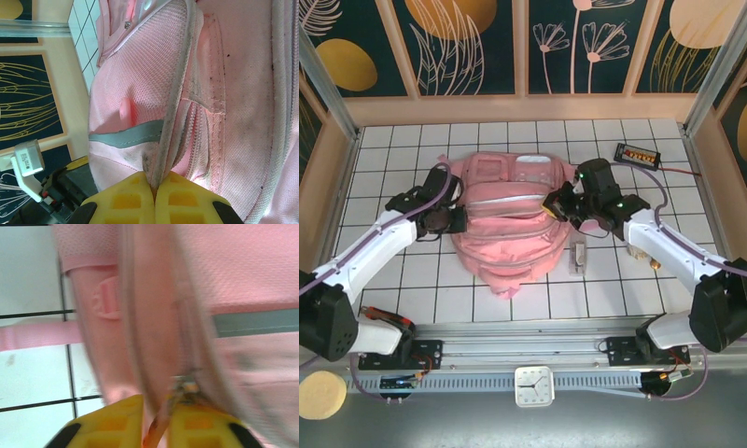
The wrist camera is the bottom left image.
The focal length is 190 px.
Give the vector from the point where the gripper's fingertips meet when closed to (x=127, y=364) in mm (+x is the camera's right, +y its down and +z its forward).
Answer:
(-15, -17, 20)

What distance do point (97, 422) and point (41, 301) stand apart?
0.184 metres

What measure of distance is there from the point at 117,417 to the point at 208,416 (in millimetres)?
35

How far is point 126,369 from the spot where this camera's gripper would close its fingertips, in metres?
0.029

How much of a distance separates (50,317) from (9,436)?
5.36 inches

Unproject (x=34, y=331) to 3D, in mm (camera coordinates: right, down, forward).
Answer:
(-126, -6, 202)

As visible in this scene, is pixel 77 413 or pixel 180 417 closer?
pixel 180 417

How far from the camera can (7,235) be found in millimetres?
200

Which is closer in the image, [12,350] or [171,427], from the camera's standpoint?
[171,427]

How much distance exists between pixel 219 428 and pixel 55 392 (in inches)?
7.60

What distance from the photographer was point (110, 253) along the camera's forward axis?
0.382ft

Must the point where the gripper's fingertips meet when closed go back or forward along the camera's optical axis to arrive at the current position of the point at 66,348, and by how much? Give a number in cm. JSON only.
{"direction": "forward", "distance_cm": 11.2}

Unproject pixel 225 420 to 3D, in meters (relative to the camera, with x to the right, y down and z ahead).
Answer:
(0.028, 0.030, 0.066)

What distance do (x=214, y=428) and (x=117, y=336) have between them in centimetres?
7.4

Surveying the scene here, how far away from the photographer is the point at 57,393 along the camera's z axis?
0.204 metres

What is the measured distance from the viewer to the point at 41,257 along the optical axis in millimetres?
204

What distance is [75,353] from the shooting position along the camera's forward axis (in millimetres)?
207

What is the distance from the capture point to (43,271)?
20.4 centimetres

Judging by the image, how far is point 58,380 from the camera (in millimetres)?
204

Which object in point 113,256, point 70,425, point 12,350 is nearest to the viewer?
point 70,425

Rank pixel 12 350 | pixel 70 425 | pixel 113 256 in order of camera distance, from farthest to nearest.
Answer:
pixel 12 350 > pixel 113 256 > pixel 70 425

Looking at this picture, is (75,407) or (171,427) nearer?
(171,427)

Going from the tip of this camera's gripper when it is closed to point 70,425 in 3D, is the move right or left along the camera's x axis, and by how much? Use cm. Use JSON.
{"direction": "left", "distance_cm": 2.8}

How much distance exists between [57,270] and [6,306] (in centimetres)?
6.6

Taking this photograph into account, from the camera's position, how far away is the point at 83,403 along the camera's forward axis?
20.8 cm

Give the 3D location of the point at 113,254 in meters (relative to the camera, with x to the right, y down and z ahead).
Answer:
(-0.022, -0.052, 0.117)

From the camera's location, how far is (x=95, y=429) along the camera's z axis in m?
0.062
